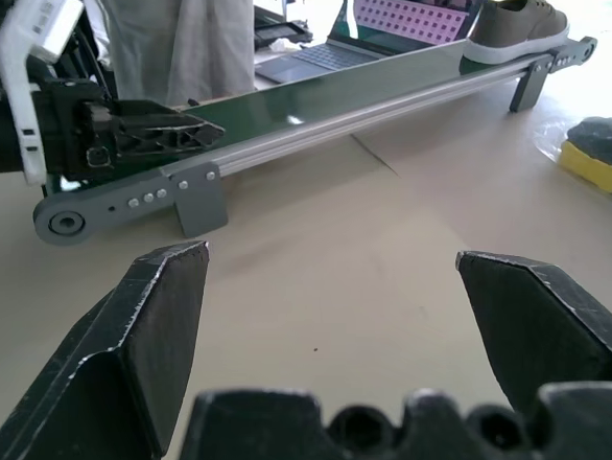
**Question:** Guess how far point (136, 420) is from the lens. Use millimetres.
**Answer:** 62 millimetres

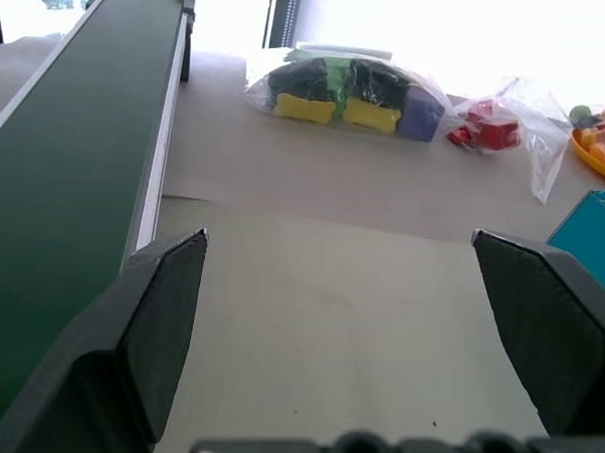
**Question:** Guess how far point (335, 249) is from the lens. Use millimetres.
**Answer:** 314 millimetres

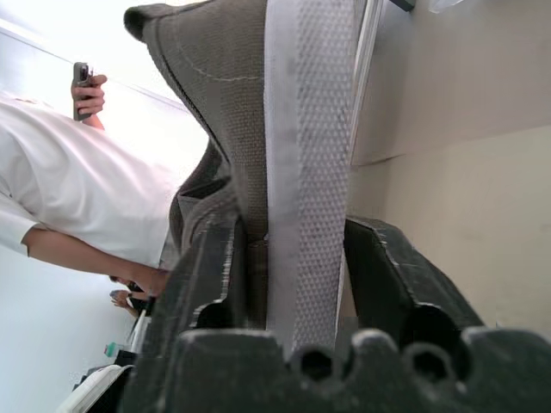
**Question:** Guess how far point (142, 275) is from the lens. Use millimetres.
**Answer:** 927 millimetres

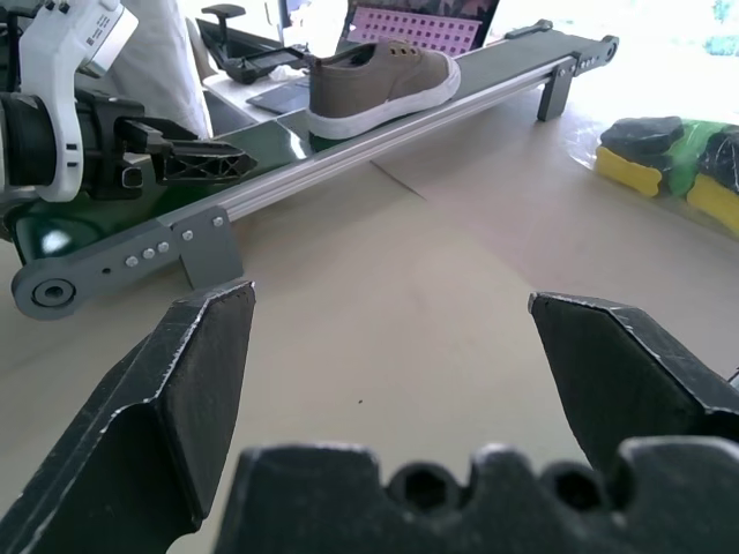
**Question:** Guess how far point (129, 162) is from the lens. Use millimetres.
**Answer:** 301 millimetres

